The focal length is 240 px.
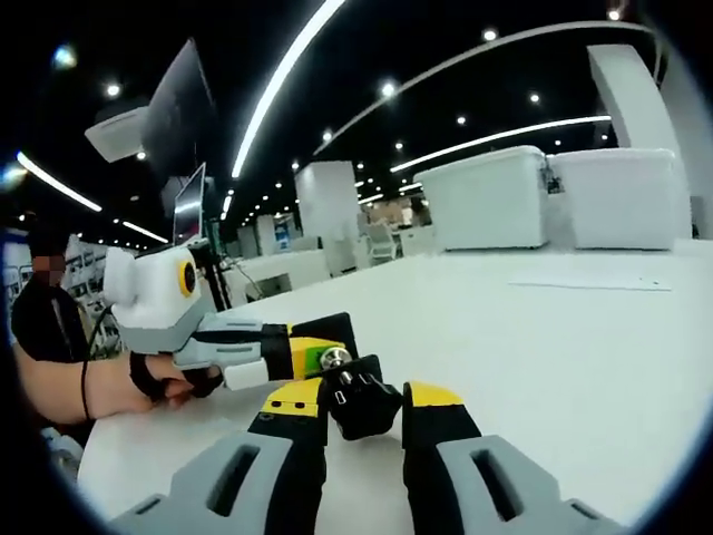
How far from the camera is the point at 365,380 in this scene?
0.10 metres

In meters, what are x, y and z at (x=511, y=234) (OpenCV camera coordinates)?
(0.408, -0.098, 0.572)

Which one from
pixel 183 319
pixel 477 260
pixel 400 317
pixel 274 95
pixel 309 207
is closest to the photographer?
pixel 183 319

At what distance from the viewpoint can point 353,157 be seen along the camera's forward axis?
16.300ft

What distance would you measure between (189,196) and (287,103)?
3008 mm

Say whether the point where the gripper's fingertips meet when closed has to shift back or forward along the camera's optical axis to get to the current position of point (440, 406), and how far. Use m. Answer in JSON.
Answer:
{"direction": "back", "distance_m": 0.054}

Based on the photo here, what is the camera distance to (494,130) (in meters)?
3.55

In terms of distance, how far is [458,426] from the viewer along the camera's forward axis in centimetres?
6.2

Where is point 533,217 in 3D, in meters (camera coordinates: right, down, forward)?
(0.442, -0.137, 0.506)

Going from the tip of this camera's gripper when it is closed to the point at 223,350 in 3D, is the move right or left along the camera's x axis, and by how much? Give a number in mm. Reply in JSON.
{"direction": "left", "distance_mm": 108}

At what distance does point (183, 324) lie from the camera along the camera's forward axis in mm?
117

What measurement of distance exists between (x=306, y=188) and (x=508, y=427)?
502.2 cm

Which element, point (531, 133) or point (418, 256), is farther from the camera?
point (531, 133)

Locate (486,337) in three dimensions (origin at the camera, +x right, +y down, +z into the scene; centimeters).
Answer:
(11.5, 6.6, 20.1)

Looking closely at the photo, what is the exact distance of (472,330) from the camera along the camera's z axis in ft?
0.73

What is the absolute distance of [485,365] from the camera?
0.16m

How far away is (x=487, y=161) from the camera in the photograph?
0.54 metres

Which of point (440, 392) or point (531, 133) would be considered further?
point (531, 133)

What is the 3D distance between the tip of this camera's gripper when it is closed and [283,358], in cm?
7.1

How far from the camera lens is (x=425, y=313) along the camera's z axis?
296mm

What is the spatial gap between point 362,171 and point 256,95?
321.1 cm

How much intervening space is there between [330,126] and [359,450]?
14.200 ft

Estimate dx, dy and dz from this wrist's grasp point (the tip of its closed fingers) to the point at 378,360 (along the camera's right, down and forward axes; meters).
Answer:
(-0.005, 0.005, 0.018)

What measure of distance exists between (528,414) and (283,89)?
11.584ft

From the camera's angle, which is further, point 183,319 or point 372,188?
point 372,188

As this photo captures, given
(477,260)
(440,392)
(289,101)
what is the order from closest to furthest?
(440,392) < (477,260) < (289,101)

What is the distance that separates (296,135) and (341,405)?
4.40 m
